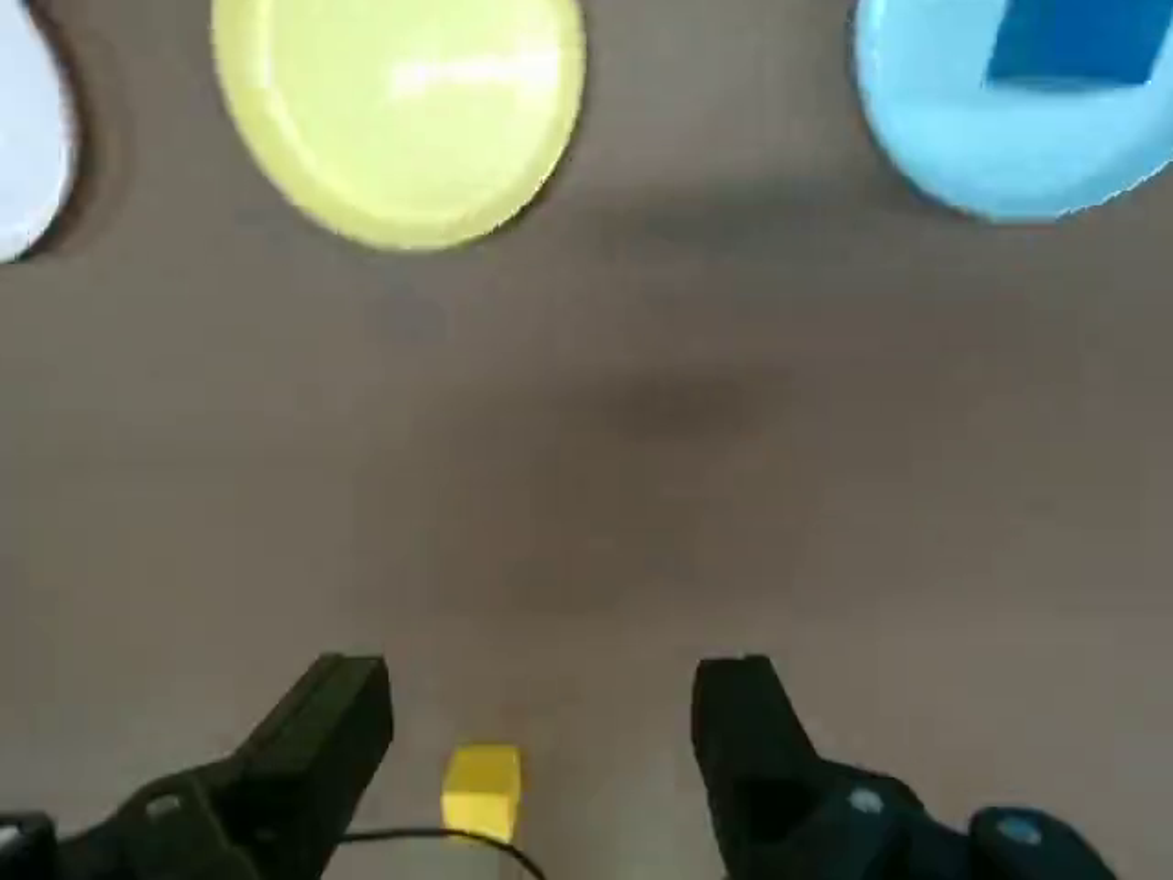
Operator: Turn the picture upside down. Is the blue cube at x=1056, y=44 now to the right or left of the yellow cube at x=482, y=783?
Robot: left
Operator: Starting at the camera, which would the arm touch after the shorter straight move, the blue cube at x=1056, y=44 or the yellow cube at x=482, y=783?
Robot: the blue cube
Operator: If this photo were mirrored horizontally, which would appear on the left, the blue cube at x=1056, y=44 or the yellow cube at x=482, y=783?
Robot: the blue cube
Operator: Would it be correct to say the yellow cube at x=482, y=783 sits farther from the lens than the blue cube at x=1056, y=44?
Robot: yes
